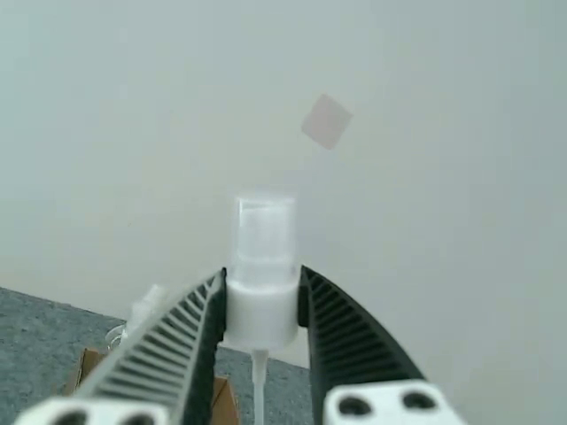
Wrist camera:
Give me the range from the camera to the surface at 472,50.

roughly 0.575 metres

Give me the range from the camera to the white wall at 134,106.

roughly 0.510 metres

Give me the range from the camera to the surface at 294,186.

roughly 0.603 metres

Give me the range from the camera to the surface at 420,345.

roughly 0.767 metres

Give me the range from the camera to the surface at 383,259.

roughly 0.684 metres

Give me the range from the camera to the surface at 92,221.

roughly 0.554 metres

